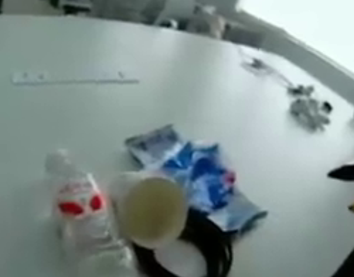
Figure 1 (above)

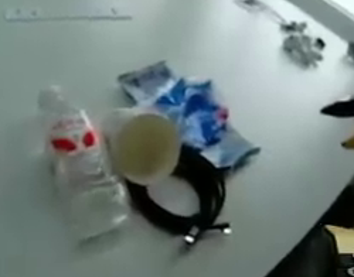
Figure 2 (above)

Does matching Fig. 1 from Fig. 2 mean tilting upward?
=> yes
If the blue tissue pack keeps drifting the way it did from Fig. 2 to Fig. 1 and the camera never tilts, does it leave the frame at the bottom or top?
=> bottom
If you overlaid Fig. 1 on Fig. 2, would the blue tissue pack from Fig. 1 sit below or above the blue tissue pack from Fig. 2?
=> below
